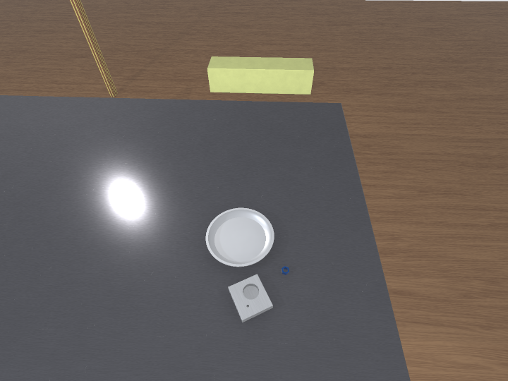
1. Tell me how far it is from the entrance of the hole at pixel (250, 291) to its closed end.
approximately 1cm
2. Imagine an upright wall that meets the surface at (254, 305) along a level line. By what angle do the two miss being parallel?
approximately 90°
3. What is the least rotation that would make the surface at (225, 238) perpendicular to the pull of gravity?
approximately 0°
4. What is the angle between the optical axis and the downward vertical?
approximately 41°
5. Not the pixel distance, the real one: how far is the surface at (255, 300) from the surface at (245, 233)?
approximately 14cm
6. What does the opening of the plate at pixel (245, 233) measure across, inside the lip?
approximately 12cm
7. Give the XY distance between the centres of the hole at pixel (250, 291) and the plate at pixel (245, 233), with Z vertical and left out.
approximately 11cm
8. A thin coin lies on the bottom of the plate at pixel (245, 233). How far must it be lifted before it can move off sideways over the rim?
approximately 1cm
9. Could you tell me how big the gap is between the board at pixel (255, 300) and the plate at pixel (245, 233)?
approximately 2cm
